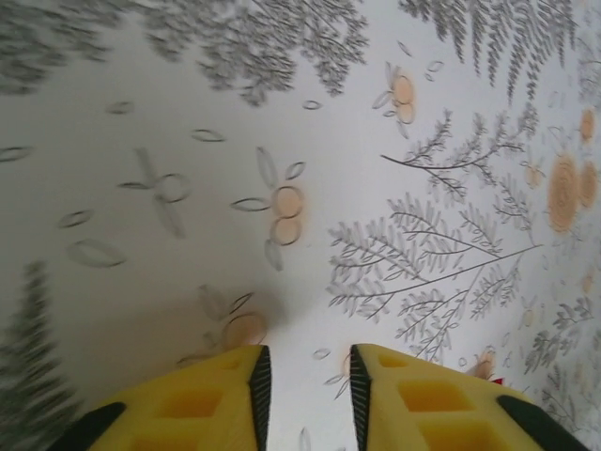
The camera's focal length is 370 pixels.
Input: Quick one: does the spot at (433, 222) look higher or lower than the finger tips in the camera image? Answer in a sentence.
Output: In the camera image, the spot at (433, 222) appears higher than the finger tips.
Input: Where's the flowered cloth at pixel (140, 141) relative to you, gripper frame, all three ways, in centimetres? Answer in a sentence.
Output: That's 3.7 centimetres to the left, 5.4 centimetres up and 0.9 centimetres forward.
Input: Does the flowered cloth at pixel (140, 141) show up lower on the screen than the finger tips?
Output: No.
